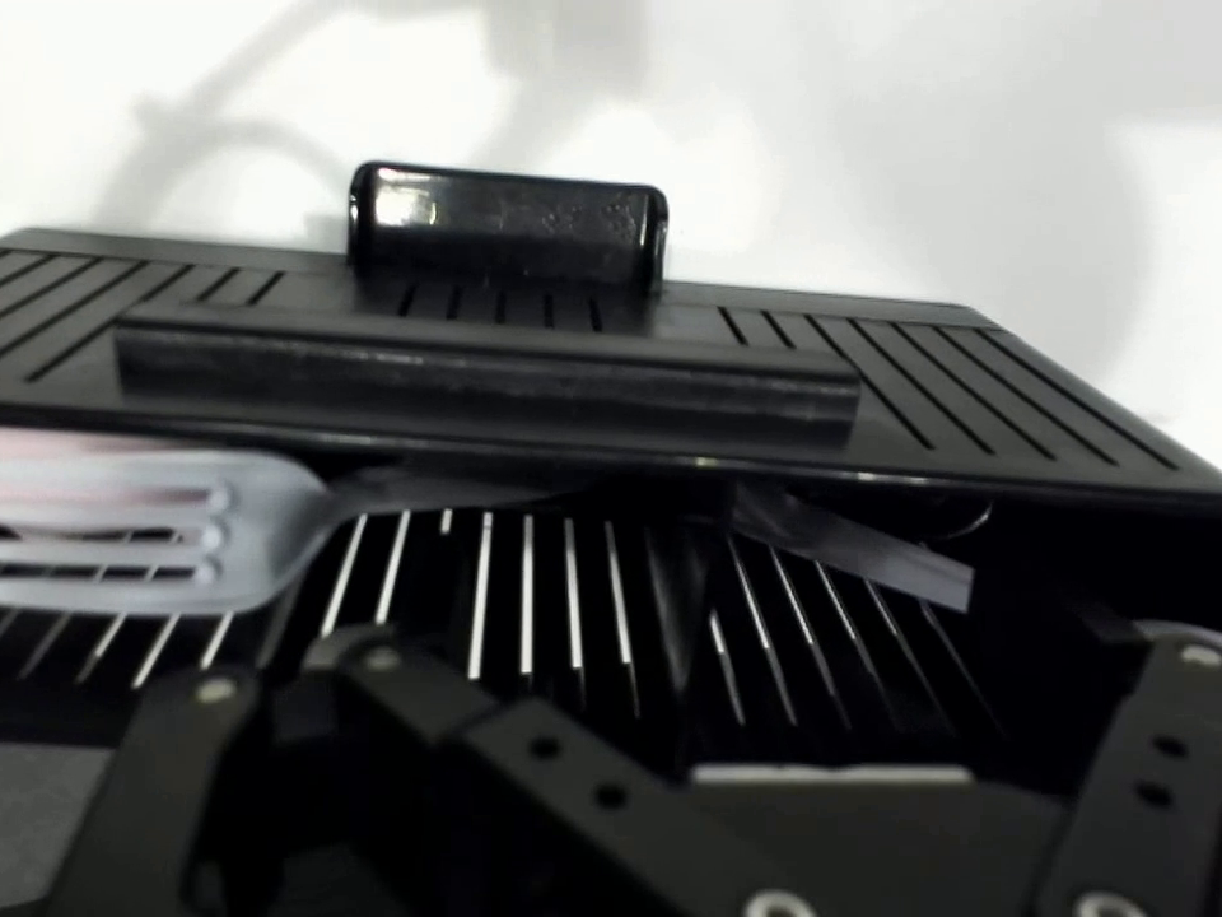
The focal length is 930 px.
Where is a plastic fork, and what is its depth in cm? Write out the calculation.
Location: (252, 513)
Edge pixels: (230, 451), (230, 613)
Size in the image = 613 − 451 = 162 px
Real size ≈ 2.5 cm
Depth = focal length × real size ÷ size in the image = 930 × 2.5 ÷ 162 = 14.4 cm
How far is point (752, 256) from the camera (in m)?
0.236
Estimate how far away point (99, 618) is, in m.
0.178
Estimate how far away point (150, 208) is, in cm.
22.7
